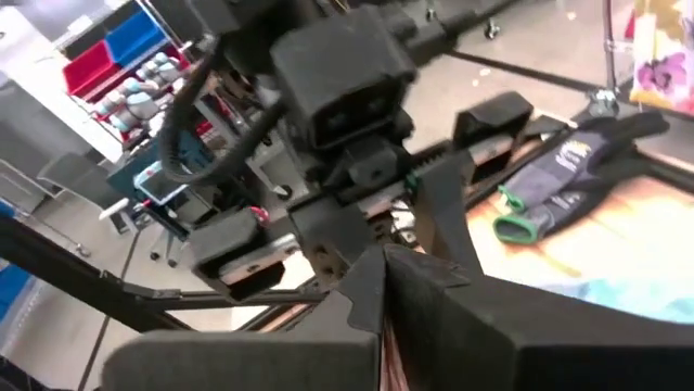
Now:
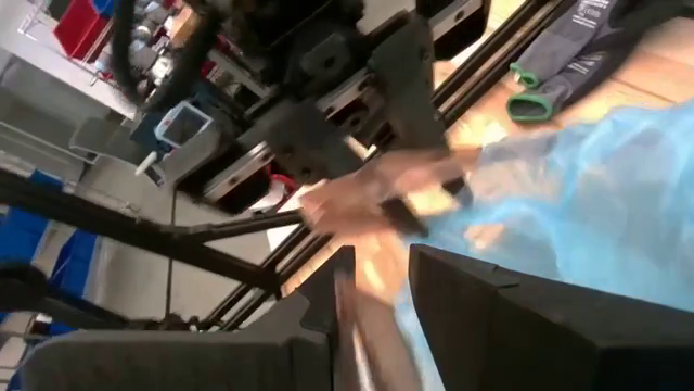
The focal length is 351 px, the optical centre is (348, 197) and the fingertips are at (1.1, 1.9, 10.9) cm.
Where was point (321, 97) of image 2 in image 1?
[358, 202]
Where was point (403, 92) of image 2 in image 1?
[442, 212]
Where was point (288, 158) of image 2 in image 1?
[319, 257]
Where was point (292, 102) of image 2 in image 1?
[333, 203]
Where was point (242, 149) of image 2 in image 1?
[266, 238]
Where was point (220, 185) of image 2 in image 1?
[237, 270]
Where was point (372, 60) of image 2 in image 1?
[412, 177]
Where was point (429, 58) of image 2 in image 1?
[468, 183]
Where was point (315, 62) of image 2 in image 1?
[364, 172]
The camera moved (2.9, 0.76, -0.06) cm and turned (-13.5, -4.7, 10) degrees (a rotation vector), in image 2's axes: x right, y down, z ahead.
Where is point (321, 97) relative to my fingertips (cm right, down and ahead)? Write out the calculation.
Same point in image 1: (358, 202)
Lens distortion: small
With the camera's turn undone = (358, 202) rotated by (13.5, 4.7, -10) degrees = (381, 114)
Parallax in x = 381 - 321 = 60 px
Pixels from centre = 381 - 348 = 33 px
Depth = (focal length · move right - pixels from centre · move ahead) / parallax = (351 · 2.9 - 33 · (-0.06)) / 60 = (1017.9 - (-1.98)) / 60 = 1019.88 / 60 = 17.0 cm
Right of the camera = (x - centre x) · depth / focal length = (321 - 348) · 17.0 / 351 = -1.3 cm
Down from the camera = (y - centre y) · depth / focal length = (97 - 197) · 17.0 / 351 = -4.8 cm
From the fingertips = (right, down, depth) - fingertips = (-1.3, -4.8, 17.0) - (1.1, 1.9, 10.9) = (-2.4, -6.7, 6.1) cm
Between the fingers? no
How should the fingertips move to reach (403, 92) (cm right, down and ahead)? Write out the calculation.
Same point in image 1: (442, 212)
Lens distortion: small
With the camera's turn undone = (442, 212) rotated by (13.5, 4.7, -10) degrees = (470, 108)
Parallax in x = 470 - 403 = 67 px
Pixels from centre = 470 - 348 = 122 px
Depth = (focal length · move right - pixels from centre · move ahead) / parallax = (351 · 2.9 - 122 · (-0.06)) / 67 = (1017.9 - (-7.32)) / 67 = 1025.22 / 67 = 15.3 cm
Right of the camera = (x - centre x) · depth / focal length = (403 - 348) · 15.3 / 351 = 2.4 cm
Down from the camera = (y - centre y) · depth / focal length = (92 - 197) · 15.3 / 351 = -4.6 cm
From the fingertips = (right, down, depth) - fingertips = (2.4, -4.6, 15.3) - (1.1, 1.9, 10.9) = (1.3, -6.5, 4.4) cm
Between the fingers? no
